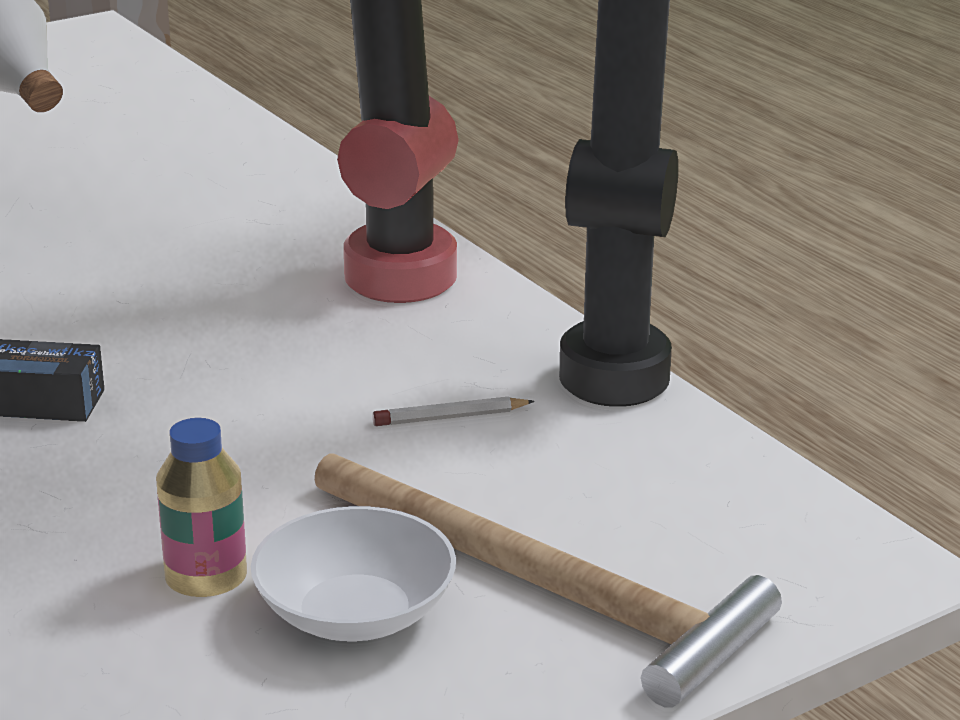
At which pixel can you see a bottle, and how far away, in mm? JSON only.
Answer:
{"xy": [201, 512], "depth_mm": 1140}

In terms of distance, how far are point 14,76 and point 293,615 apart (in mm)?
623

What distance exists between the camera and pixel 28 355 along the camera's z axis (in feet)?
4.452

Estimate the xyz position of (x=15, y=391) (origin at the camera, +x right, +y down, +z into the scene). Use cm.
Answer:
(-32.3, 2.2, 134.5)

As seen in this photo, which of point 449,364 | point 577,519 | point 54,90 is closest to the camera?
point 577,519

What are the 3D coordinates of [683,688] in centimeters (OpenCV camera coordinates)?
(11.2, 18.1, 106.7)

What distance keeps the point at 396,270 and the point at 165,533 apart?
1.314 ft

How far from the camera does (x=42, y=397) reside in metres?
1.345

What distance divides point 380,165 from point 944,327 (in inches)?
66.11

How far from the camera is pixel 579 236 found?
10.607 ft

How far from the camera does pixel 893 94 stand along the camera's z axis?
3.825 meters

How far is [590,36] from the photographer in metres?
4.124

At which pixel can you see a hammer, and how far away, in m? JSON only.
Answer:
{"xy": [579, 581], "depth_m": 1.148}

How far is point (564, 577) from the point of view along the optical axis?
115.3cm

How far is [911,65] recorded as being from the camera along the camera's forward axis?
13.034 feet

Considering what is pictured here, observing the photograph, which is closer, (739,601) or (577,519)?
(739,601)

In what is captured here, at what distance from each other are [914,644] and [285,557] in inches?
14.95

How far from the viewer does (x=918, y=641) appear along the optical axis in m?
1.154

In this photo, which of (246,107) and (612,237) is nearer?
(612,237)
